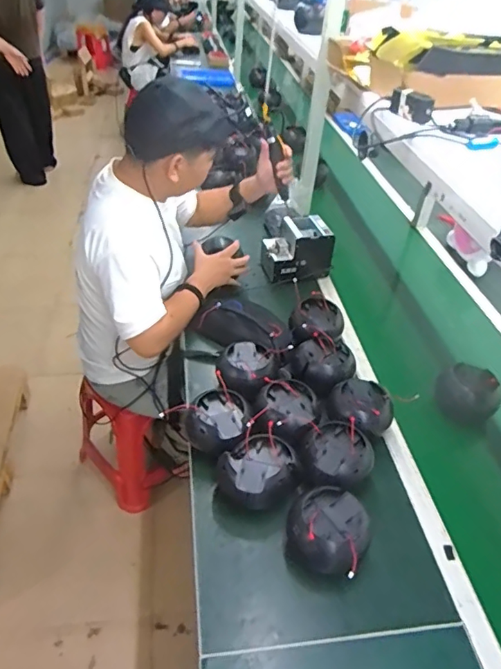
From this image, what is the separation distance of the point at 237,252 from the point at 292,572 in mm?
791

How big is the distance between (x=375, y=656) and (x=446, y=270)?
4.180 ft

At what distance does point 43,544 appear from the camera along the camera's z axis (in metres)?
1.528

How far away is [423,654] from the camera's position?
71.0cm

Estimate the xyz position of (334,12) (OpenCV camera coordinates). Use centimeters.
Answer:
(22.1, -84.5, 131.5)

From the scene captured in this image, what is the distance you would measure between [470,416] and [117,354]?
0.799 metres

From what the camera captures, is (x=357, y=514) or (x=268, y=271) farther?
(x=268, y=271)

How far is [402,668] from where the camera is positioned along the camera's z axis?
2.282 ft

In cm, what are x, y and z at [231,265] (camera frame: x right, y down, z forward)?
(-4.9, -17.7, 128.8)

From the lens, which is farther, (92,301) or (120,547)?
(120,547)

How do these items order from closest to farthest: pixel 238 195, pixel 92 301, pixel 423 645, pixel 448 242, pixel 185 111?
pixel 423 645 → pixel 185 111 → pixel 92 301 → pixel 238 195 → pixel 448 242

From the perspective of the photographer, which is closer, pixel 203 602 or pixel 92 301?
pixel 203 602

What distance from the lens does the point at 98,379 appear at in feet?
4.391

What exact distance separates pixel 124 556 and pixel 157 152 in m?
1.150

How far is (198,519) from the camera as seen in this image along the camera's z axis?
855 millimetres

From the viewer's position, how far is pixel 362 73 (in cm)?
121.8

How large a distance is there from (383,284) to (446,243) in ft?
0.923

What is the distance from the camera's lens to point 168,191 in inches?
44.28

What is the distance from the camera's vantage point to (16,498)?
163.6cm

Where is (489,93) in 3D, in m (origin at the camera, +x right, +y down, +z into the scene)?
(0.521, -0.524, 1.091)

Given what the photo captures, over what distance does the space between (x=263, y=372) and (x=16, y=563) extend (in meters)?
1.041

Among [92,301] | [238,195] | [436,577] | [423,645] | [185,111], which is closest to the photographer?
[423,645]

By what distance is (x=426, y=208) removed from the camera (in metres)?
1.666
